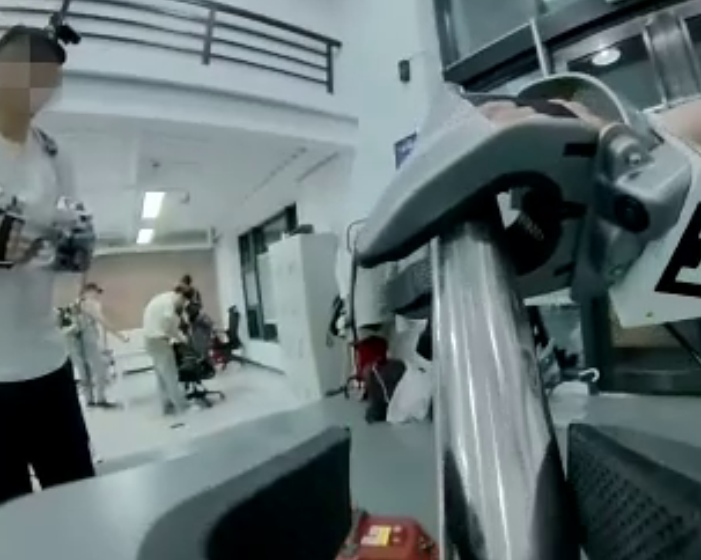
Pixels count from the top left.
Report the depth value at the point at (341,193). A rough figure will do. 13 feet.
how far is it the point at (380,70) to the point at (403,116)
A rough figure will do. 2 feet.
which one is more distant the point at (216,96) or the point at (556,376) The point at (216,96).
